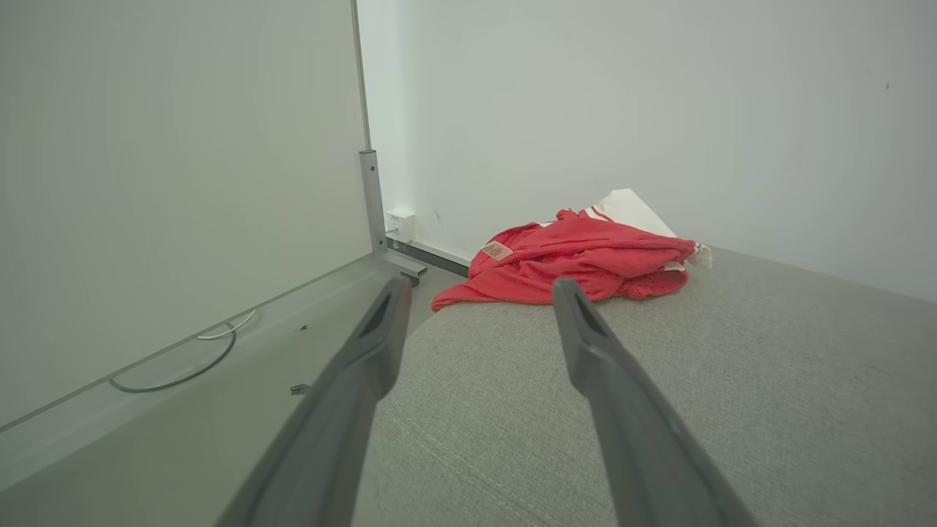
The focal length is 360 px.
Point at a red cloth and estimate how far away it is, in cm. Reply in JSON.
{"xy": [603, 253], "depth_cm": 34.4}
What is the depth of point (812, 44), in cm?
49.4
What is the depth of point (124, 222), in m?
0.575
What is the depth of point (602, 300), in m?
0.367
